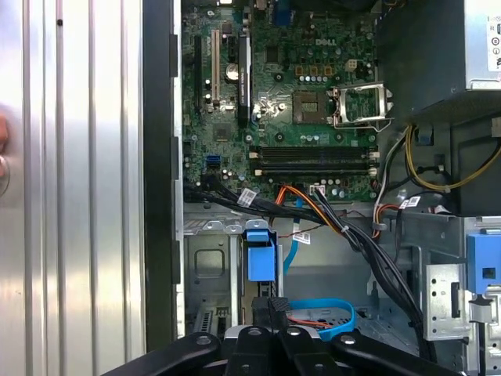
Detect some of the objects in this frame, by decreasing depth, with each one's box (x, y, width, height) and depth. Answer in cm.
- green computer motherboard: [182, 6, 195, 195], 38.7 cm
- silver ribbed metal panel: [0, 0, 145, 376], 38.3 cm
- black power cable bundle: [184, 175, 141, 50], 33.8 cm
- black power cable bundle: [315, 193, 122, 170], 29.6 cm
- metal power supply unit: [377, 0, 124, 123], 28.4 cm
- blue plastic latch: [247, 230, 29, 52], 24.2 cm
- blue plastic latch: [467, 233, 34, 61], 24.0 cm

